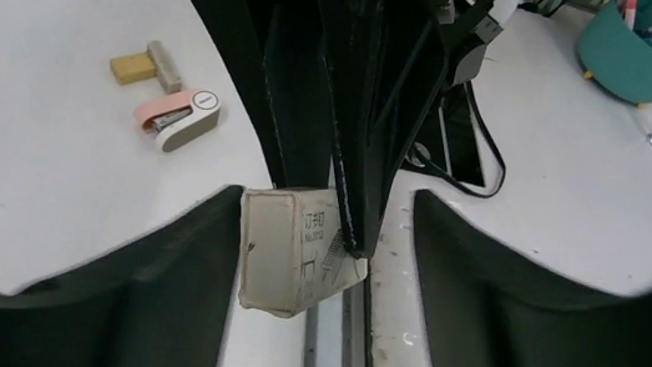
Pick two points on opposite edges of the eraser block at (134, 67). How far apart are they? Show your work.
Physical size ≈ 3.5 cm
Endpoints: (113, 72), (154, 63)
Apparent size = √((154 - 113)² + (72 - 63)²) = 42 px
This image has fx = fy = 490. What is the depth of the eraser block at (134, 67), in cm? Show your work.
Distance = focal length × physical size / apparent size = 490 × 3.5 / 42 = 40.8 cm
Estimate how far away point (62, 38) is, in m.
0.43
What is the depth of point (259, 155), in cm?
42.5
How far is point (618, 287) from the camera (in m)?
0.47
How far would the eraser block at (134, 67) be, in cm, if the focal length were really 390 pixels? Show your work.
Distance = focal length × physical size / apparent size = 390 × 3.5 / 42 = 32.5 cm
